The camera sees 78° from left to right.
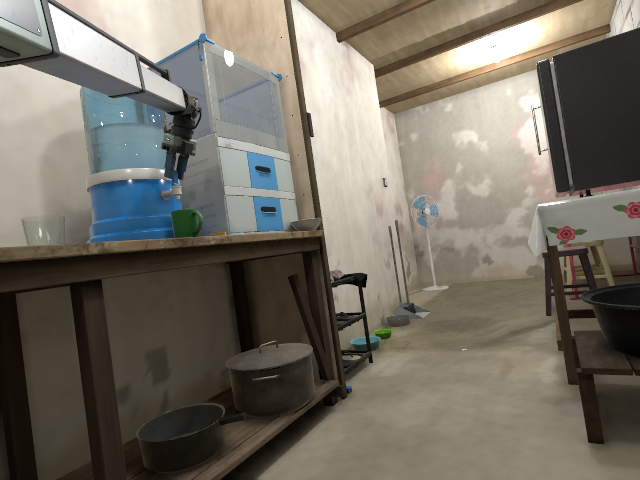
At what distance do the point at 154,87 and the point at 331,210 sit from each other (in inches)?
74.56

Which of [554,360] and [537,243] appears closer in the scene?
[537,243]

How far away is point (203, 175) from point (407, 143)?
4.45 m

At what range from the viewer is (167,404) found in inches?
63.41

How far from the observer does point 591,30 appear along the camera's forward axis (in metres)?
3.83

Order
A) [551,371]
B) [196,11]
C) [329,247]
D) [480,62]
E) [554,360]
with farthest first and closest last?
1. [480,62]
2. [329,247]
3. [196,11]
4. [554,360]
5. [551,371]

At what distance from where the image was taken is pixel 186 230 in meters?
1.21

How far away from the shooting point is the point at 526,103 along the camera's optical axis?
470.6 cm

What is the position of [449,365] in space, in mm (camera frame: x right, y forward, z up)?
(676, 2047, -655)

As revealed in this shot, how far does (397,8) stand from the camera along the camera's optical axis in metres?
2.97

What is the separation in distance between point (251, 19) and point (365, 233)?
177.7cm

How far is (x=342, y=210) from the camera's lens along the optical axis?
9.520ft

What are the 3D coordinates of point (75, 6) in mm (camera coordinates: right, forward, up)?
(-939, 1506, 897)

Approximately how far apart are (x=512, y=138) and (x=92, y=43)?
198.32 inches

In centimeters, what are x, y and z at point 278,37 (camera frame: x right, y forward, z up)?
(-19.9, 187.6, 96.9)

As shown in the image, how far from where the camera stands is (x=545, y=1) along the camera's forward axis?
10.555 ft

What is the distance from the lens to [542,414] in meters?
1.39

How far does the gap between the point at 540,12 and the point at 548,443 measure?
11.315ft

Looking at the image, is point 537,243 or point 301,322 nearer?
point 537,243

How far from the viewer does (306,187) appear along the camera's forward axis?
6.027 ft

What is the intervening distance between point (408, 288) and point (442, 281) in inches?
22.81

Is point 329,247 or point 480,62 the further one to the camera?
point 480,62

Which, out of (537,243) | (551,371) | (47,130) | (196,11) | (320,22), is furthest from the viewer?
(320,22)
